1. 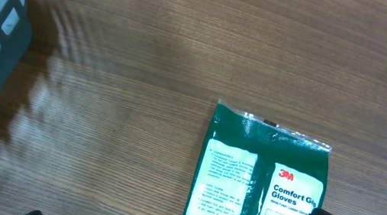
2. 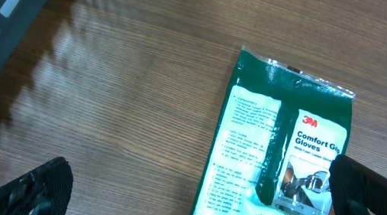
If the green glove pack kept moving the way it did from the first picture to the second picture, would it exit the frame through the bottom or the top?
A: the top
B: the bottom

A: the top

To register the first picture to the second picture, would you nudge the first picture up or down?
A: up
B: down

A: up

